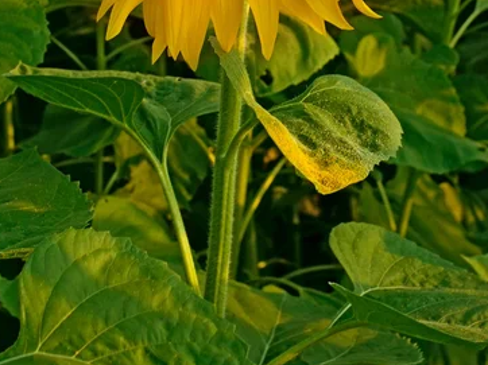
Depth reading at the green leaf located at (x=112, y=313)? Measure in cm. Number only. 67
